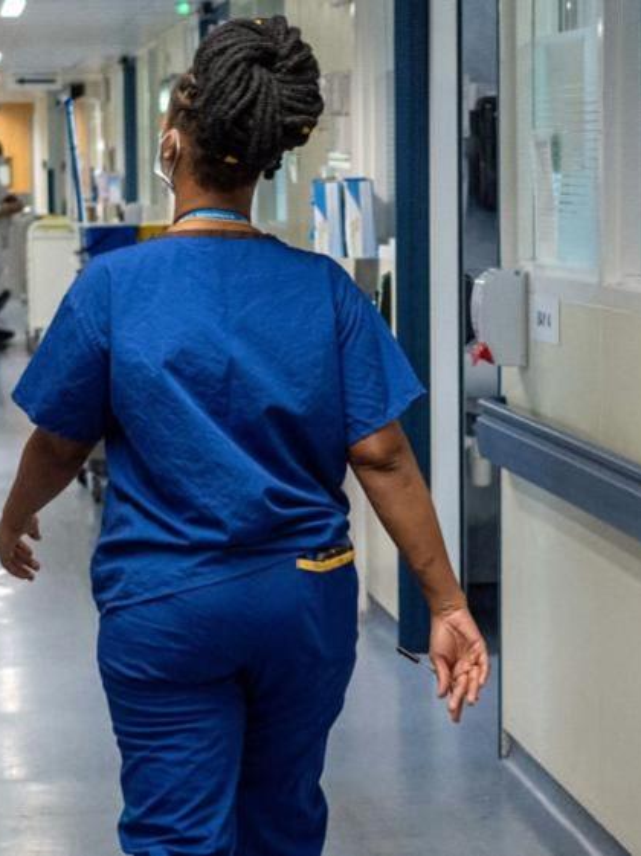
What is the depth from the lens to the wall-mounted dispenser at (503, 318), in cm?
452.0
